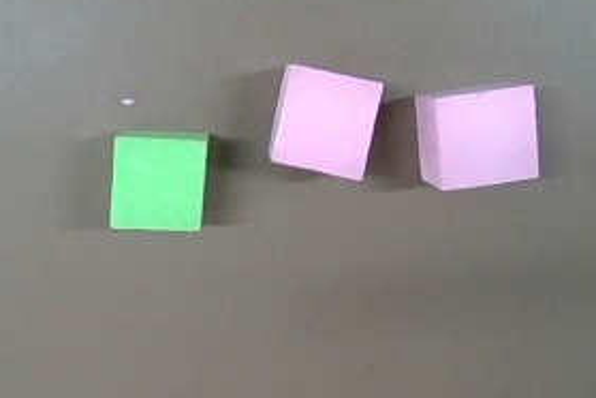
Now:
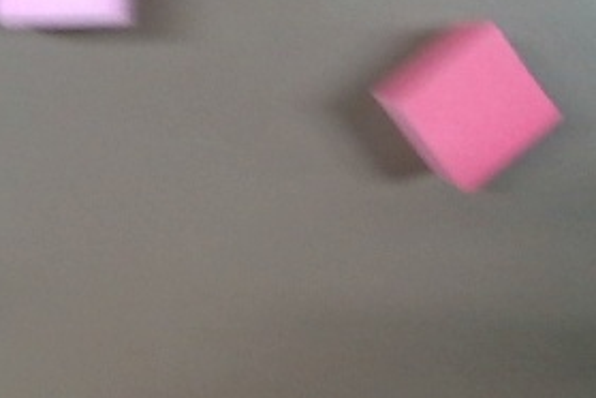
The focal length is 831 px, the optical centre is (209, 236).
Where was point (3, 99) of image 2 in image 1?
[414, 239]
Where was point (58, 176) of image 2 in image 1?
[459, 291]
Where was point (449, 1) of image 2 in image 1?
out of view
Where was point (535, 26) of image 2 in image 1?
out of view
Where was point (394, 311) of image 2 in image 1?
out of view
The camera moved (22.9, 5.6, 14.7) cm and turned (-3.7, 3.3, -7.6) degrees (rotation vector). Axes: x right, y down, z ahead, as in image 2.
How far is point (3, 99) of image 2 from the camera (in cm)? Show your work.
Same point in image 1: (414, 239)
Lens distortion: small
Without the rotation = (414, 239) rotated by (3.7, -3.3, 7.6) degrees = (366, 209)
Shift in x = 366 - 3 = 363 px
Pixels from centre = 366 - 209 = 157 px
Depth = (focal length × move right - pixels from centre × move ahead) / shift = (831 × 22.9 - 157 × 14.7) / 363 = (19029.9 - 2307.9) / 363 = 16722 / 363 = 46.1 cm
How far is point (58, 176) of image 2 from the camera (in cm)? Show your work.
Same point in image 1: (459, 291)
Lens distortion: small
Without the rotation = (459, 291) rotated by (3.7, -3.3, 7.6) degrees = (401, 266)
Shift in x = 401 - 58 = 343 px
Pixels from centre = 401 - 209 = 192 px
Depth = (focal length × move right - pixels from centre × move ahead) / shift = (831 × 22.9 - 192 × 14.7) / 343 = (19029.9 - 2822.4) / 343 = 16207.5 / 343 = 47.3 cm
